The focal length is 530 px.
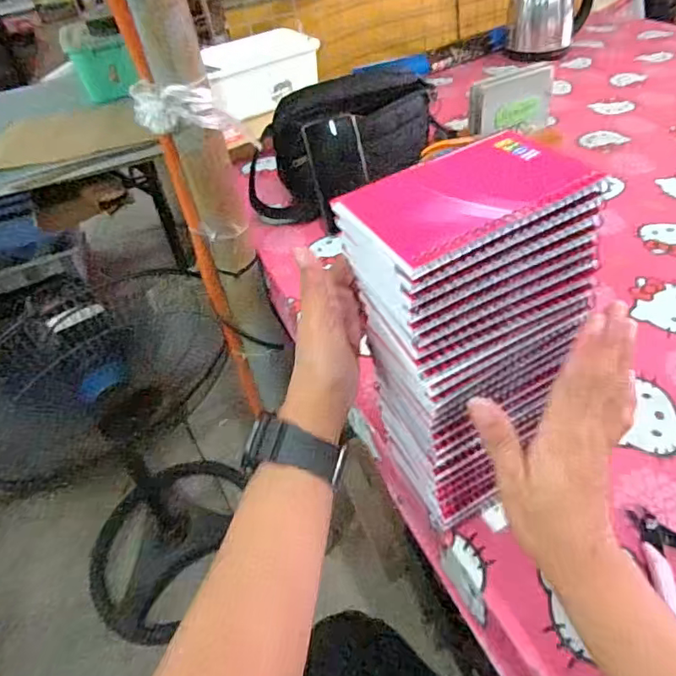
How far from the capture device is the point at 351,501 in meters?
1.278

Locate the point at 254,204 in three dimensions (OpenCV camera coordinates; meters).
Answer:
(-0.128, -0.210, 0.794)

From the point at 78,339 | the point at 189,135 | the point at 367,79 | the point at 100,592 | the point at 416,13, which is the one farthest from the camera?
the point at 78,339

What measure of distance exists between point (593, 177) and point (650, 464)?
0.297 meters

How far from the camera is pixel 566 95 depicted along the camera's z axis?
0.993 meters

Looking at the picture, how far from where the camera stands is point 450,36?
4.139 ft

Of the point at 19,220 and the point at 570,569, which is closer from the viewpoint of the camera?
the point at 570,569

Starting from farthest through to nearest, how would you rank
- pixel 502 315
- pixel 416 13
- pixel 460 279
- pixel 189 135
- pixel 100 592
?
1. pixel 100 592
2. pixel 416 13
3. pixel 189 135
4. pixel 502 315
5. pixel 460 279

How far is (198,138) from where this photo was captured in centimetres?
59.2

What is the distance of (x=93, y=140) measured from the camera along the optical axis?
179.9 cm

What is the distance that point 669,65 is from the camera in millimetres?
1019

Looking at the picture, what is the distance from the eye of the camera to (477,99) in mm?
801

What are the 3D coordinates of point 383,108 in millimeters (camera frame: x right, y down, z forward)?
(67, -340, 730)

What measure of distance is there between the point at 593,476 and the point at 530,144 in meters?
0.697

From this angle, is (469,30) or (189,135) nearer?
(189,135)

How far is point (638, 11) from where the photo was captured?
4.471ft

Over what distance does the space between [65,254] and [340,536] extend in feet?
4.243

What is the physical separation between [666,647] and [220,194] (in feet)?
1.906

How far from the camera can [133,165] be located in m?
1.599

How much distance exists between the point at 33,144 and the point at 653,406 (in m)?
1.862

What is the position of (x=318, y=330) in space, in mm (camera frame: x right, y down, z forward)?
(-12, -7, 352)

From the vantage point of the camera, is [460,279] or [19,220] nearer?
[460,279]
